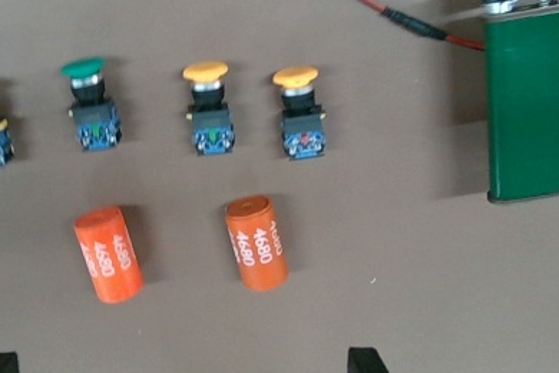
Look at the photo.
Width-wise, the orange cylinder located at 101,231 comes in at 4.4 cm.
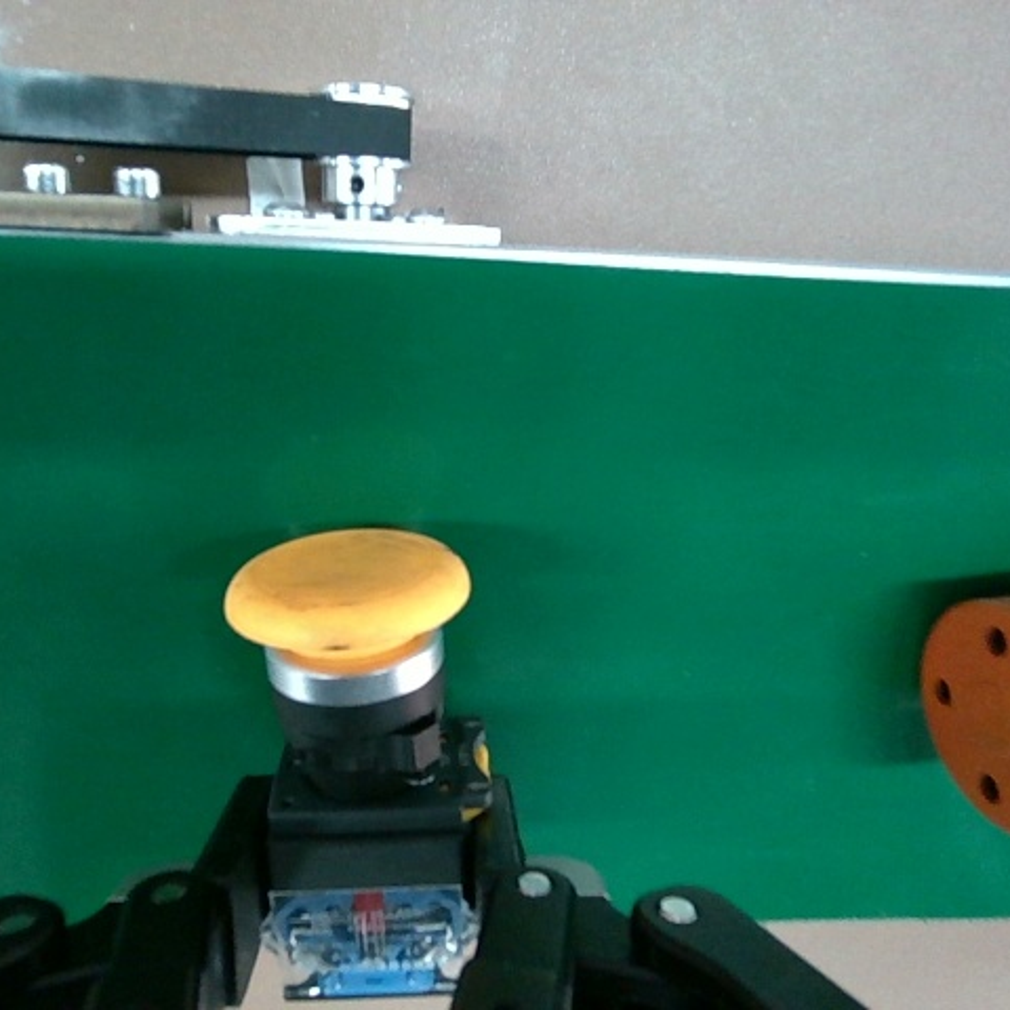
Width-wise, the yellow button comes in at 4.0 cm.
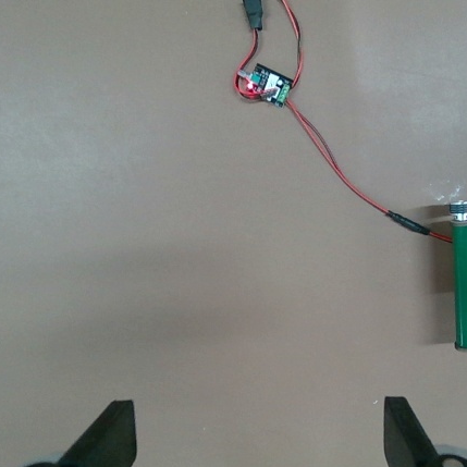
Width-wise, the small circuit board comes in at 3.3 cm.
